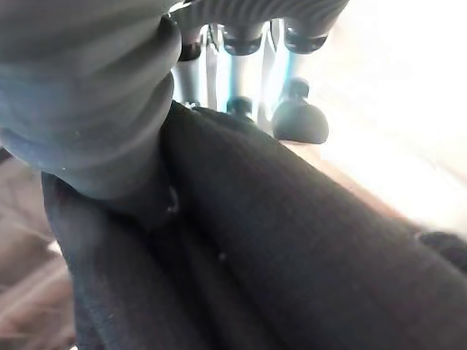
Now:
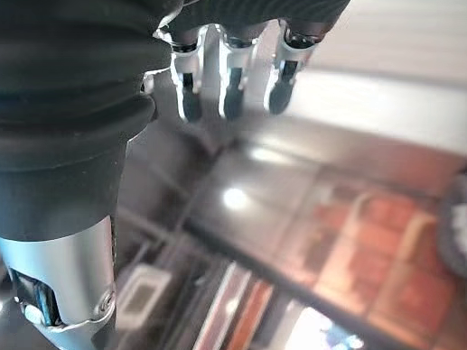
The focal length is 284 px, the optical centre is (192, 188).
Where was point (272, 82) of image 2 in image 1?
moved
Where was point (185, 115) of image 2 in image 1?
moved
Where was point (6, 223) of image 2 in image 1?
on the gripper
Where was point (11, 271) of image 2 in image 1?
on the gripper
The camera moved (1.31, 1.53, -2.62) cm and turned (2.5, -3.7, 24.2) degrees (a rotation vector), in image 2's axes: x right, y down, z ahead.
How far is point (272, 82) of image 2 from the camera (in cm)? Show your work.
In image 1: it moved, so can't triangulate
Estimated depth ≈ 17.0 cm
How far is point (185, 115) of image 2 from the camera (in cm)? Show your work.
In image 1: it moved, so can't triangulate
Estimated depth ≈ 19.3 cm
